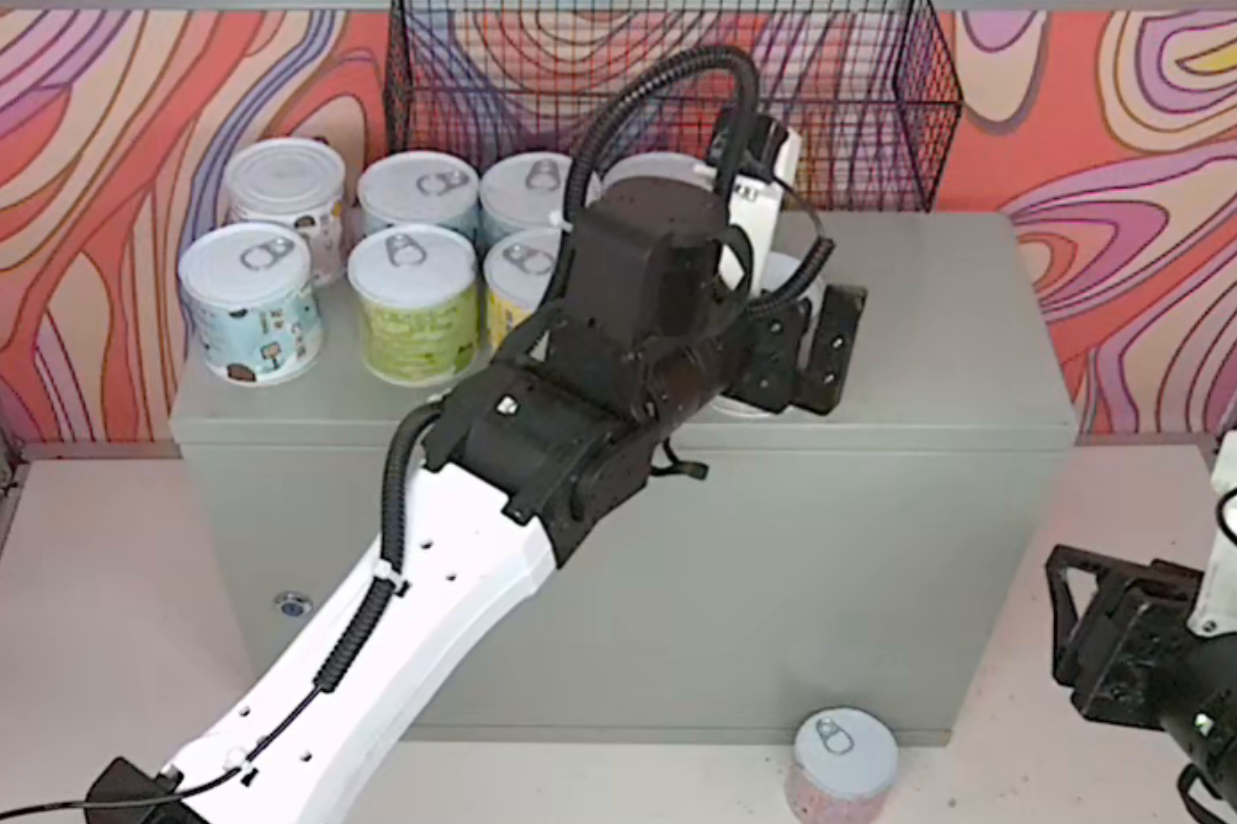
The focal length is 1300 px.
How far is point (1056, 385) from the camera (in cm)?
78.4
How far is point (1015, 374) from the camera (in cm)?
78.8
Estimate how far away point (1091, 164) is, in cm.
105.3
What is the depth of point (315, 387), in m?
0.78
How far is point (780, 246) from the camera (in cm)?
66.4
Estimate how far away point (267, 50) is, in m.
0.98
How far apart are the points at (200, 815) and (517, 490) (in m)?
0.18
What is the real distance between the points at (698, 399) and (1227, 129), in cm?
66.4
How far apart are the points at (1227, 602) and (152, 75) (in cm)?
83.3
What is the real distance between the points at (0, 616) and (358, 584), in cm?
71.3
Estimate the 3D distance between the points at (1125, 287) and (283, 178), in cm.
75.5
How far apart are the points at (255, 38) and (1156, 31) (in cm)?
67.7
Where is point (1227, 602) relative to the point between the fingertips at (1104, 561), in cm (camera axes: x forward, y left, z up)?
-9.4, -1.5, -1.9
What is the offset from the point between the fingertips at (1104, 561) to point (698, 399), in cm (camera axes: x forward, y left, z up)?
-1.9, 21.0, 8.0
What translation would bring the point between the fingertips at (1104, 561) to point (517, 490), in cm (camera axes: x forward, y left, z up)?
-11.8, 29.6, 2.9
